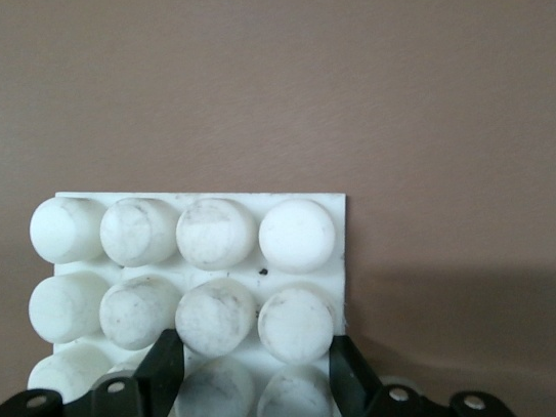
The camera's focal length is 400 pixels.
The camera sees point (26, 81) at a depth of 20.0cm.
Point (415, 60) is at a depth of 14.9cm.
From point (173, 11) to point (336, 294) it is 14.2cm.
